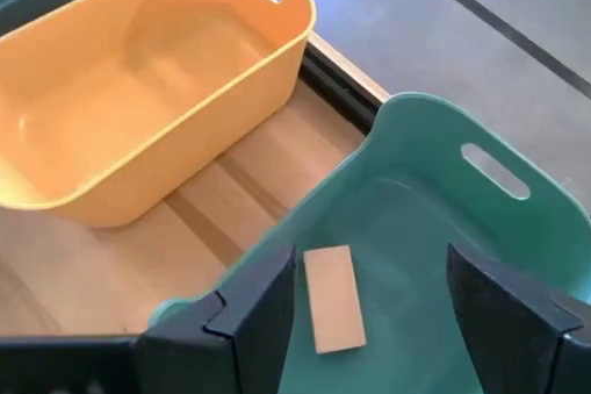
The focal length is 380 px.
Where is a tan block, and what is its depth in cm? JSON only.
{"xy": [333, 298], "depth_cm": 22.5}
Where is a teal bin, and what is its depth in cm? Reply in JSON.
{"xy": [519, 251], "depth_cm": 23.9}
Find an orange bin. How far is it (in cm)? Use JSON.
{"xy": [136, 88], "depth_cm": 28.2}
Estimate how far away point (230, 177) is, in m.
0.267
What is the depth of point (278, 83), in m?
0.246
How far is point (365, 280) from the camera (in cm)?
24.7
